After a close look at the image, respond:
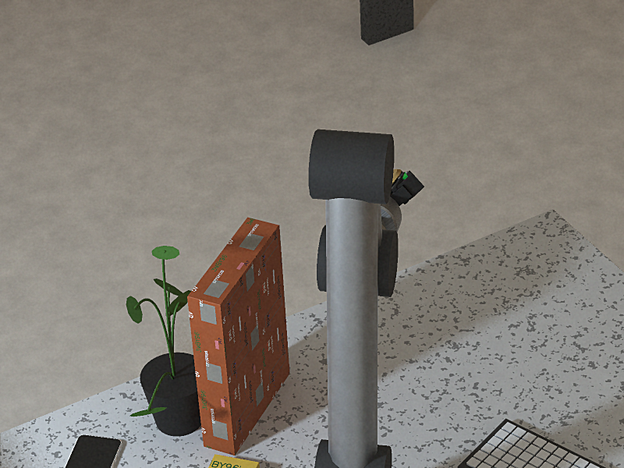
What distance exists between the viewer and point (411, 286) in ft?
11.103

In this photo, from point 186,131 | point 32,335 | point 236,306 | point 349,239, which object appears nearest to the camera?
point 349,239

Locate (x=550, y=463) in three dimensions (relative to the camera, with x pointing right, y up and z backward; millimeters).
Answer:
(363, -349, -3021)

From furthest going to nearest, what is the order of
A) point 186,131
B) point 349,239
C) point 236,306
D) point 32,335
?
point 186,131
point 32,335
point 236,306
point 349,239

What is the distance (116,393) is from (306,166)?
68.43 inches

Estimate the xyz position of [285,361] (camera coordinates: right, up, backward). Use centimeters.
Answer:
(-4.3, -20.5, -319.3)

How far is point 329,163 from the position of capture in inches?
101.70

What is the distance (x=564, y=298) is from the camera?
3343mm

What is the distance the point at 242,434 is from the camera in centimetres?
309.2

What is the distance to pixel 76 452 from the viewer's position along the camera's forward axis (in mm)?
3094

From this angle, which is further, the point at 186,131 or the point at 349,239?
the point at 186,131

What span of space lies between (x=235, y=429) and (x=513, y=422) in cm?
43.4

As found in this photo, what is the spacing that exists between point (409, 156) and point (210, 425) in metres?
1.921

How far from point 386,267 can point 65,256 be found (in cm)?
204.5

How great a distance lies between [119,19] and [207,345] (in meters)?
2.615

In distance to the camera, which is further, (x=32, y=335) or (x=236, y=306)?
(x=32, y=335)

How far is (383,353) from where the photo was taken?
128.12 inches

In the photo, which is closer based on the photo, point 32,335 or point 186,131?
point 32,335

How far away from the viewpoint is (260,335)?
3068 millimetres

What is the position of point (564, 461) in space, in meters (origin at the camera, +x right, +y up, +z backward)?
(0.384, -0.346, -3.020)

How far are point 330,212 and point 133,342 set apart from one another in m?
1.819

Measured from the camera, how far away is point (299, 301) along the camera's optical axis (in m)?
4.469

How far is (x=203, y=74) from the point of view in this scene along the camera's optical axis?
5.203m
